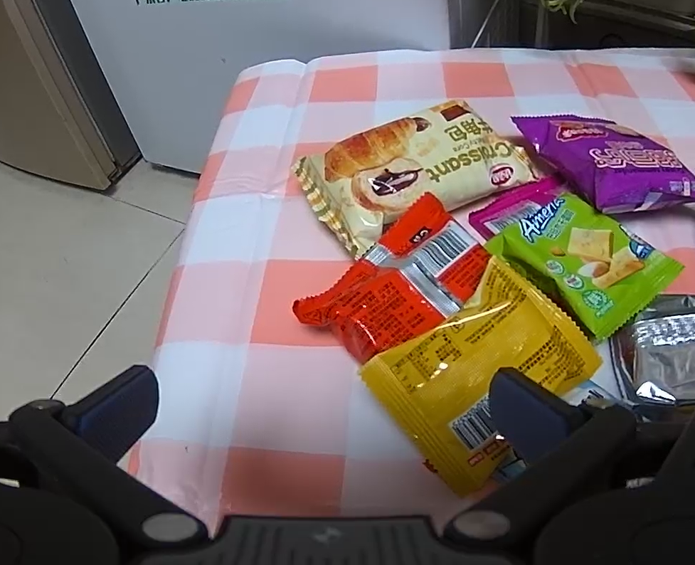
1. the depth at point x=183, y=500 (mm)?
From where the picture was taken, point x=183, y=500 is about 219mm away.
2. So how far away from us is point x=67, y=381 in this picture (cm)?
From the viewpoint of this photo, point x=67, y=381 is 61.4cm away.
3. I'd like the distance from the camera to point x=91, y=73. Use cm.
Point x=91, y=73 lies at roughly 68.1cm from the camera.
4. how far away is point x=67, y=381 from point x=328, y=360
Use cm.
From point x=328, y=360 to point x=67, y=381 it is 51.2cm.
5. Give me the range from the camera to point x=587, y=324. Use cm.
Point x=587, y=324 sits 20.7cm from the camera.
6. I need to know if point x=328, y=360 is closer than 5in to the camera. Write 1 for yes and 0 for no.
0
